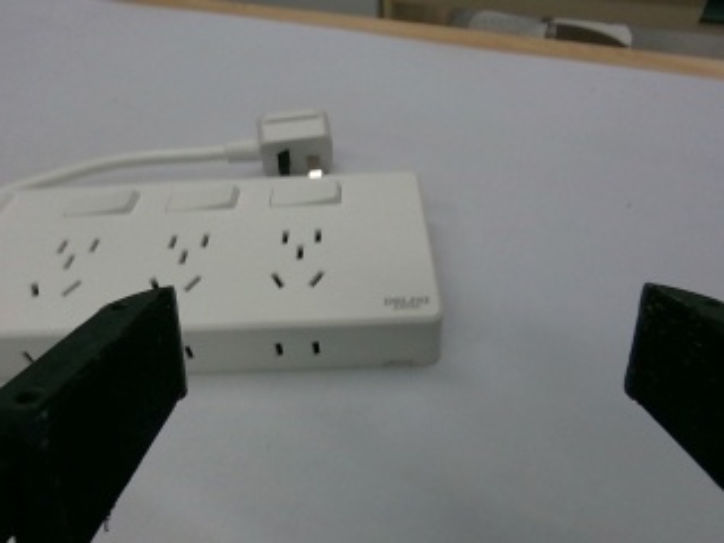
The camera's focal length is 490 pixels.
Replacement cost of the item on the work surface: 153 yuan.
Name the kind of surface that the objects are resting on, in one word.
Table
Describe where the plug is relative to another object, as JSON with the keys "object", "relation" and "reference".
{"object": "plug", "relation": "next to", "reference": "power strip"}
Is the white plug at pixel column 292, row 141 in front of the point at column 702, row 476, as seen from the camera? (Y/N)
N
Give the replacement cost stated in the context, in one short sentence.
The replacement cost is 153 yuan.
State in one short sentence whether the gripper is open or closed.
The gripper is open.
